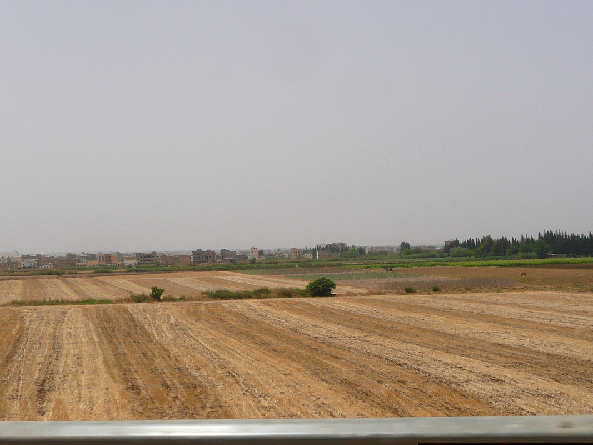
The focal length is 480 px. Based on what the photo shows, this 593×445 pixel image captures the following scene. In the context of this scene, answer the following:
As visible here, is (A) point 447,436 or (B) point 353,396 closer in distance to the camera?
(A) point 447,436

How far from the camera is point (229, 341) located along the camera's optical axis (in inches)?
758

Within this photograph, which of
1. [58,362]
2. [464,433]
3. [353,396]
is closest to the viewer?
[464,433]

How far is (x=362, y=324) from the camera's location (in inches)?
910

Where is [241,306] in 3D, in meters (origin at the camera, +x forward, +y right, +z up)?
(29.89, -3.39, -5.21)

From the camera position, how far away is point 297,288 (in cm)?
4331

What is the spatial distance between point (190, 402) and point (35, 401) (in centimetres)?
378

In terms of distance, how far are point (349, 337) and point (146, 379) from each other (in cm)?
876

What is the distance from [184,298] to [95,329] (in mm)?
15931

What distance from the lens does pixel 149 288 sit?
60.5 metres

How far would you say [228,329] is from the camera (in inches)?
875

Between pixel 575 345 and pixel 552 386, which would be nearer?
pixel 552 386

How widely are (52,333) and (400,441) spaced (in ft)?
75.1

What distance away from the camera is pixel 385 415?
32.9ft

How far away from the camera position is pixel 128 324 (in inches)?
933

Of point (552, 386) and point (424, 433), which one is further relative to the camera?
point (552, 386)

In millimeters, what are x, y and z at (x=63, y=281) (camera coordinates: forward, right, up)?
(78172, -37421, -9446)

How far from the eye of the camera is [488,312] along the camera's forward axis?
26.2 metres

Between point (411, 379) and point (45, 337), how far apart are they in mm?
15720

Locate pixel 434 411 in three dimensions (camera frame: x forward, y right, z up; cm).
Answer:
(1008, 290, -395)

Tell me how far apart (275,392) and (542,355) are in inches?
357

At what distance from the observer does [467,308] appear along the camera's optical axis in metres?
28.1

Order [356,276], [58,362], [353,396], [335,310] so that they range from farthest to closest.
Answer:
1. [356,276]
2. [335,310]
3. [58,362]
4. [353,396]
